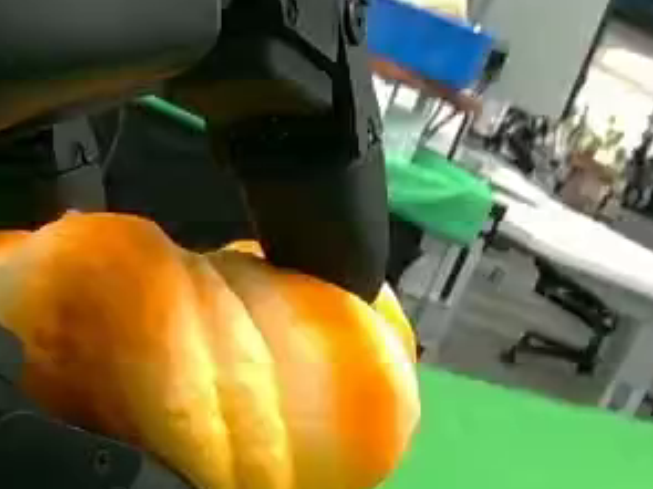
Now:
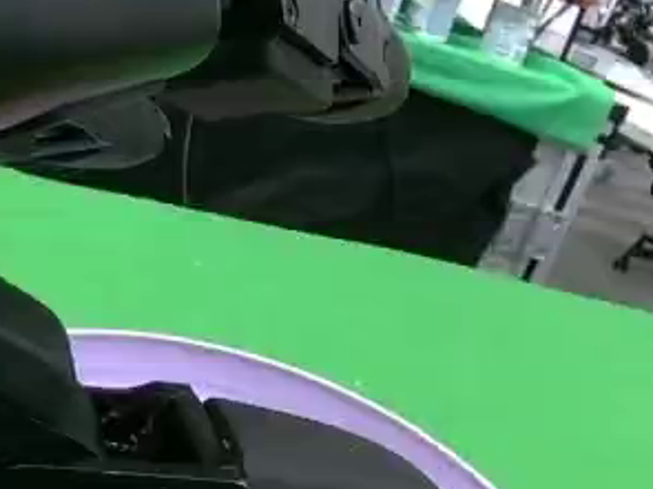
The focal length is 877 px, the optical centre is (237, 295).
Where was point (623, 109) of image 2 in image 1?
[502, 207]
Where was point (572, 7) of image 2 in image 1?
[459, 114]
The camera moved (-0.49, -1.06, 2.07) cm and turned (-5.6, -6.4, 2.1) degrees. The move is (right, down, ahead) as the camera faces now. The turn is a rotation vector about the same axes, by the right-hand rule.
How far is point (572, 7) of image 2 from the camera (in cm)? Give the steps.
Same point in image 1: (459, 114)
Lens distortion: small
Corrected for the turn = (459, 114) rotated by (5.6, 6.4, -2.1) degrees = (565, 4)
Parallax in x = 565 - 572 = -7 px, too small to triangulate
Estimated depth ≈ 105.0 cm
